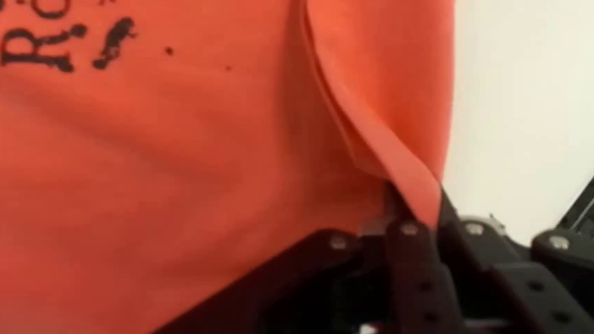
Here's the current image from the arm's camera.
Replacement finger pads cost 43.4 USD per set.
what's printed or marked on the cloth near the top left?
There are dark letters, including what looks like "Ro", with splatter-like blots around them.

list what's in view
Orange-red printed fabric, black gripper with screws, pale surface

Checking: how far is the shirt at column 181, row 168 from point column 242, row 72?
39 millimetres

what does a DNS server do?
It translates domain names into IP addresses so computers can find each other on a network.

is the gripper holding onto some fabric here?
Yes, it is

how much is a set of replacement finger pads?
43.4 USD

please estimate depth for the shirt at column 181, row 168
175 millimetres

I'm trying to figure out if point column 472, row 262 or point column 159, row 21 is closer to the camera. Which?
point column 472, row 262

